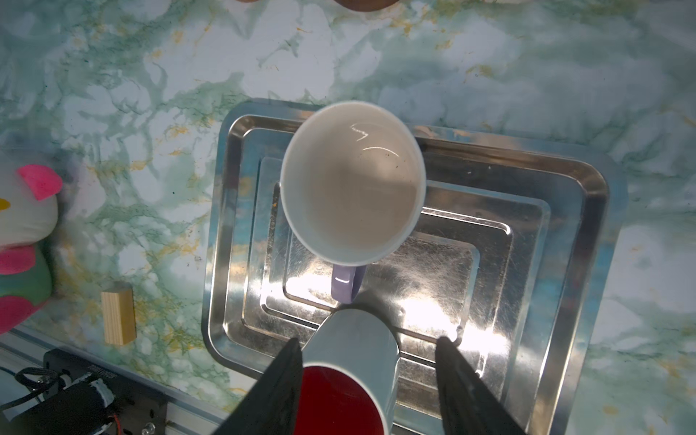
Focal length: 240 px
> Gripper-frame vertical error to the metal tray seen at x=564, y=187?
up by 0.7 inches
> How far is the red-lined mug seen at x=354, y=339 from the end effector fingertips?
approximately 3.7 inches
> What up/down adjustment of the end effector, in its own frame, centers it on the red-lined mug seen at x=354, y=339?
down by 2.8 inches
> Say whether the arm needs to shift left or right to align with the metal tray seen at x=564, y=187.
right
